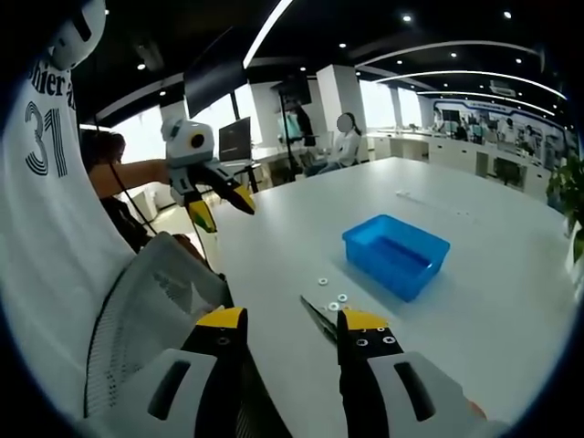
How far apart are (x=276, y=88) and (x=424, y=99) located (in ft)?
18.58

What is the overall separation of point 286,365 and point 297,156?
7.997ft

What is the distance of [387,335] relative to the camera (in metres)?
0.07

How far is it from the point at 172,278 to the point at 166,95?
4580 mm

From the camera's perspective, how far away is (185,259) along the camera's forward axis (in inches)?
11.39

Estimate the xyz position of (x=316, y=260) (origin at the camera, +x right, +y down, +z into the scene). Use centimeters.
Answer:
(4.3, 7.2, 36.8)

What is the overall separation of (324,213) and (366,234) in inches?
7.97

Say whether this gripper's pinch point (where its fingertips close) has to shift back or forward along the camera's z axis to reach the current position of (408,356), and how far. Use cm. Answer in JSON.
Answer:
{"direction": "back", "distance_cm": 7.2}

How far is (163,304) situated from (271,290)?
0.18 metres

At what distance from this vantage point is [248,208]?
0.27m

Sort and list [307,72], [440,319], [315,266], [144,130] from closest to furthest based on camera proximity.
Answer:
1. [440,319]
2. [315,266]
3. [144,130]
4. [307,72]

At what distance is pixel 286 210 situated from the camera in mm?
615

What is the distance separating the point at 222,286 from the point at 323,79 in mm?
4805

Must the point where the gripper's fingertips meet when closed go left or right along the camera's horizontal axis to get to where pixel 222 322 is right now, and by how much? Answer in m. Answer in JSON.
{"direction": "left", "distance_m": 0.041}

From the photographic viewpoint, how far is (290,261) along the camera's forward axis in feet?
1.25

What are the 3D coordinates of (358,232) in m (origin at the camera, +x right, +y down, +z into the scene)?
(0.121, 0.017, 0.350)

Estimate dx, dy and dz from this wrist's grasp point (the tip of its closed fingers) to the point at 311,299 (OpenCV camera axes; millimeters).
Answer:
(23, 58, 158)

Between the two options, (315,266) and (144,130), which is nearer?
(315,266)

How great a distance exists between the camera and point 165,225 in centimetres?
284.6

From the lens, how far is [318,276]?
328mm

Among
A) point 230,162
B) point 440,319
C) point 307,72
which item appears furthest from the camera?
point 307,72

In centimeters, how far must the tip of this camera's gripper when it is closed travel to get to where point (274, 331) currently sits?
14.8

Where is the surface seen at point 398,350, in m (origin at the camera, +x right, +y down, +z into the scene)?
(0.045, 0.055, 0.060)

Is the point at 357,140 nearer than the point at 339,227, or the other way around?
the point at 339,227

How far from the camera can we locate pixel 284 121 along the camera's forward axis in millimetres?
1845

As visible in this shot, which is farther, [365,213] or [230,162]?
[230,162]

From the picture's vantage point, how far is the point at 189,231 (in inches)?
94.92
